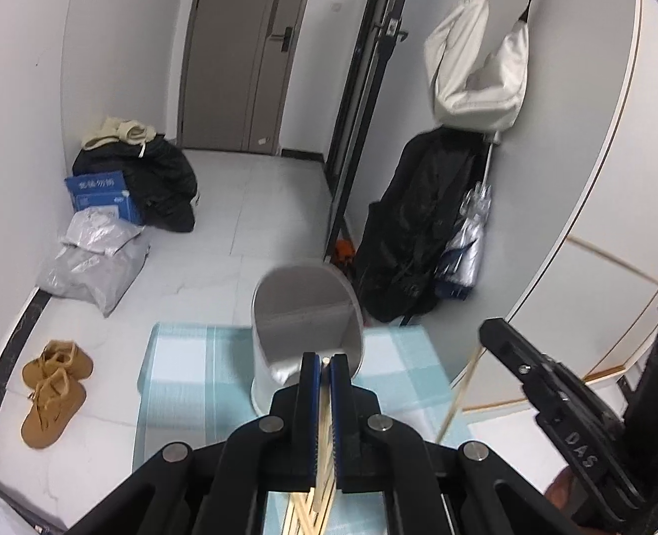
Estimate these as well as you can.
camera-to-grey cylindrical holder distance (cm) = 30.6
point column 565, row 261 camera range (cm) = 41.7
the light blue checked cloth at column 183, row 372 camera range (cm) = 34.9
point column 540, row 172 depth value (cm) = 41.5
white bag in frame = True.
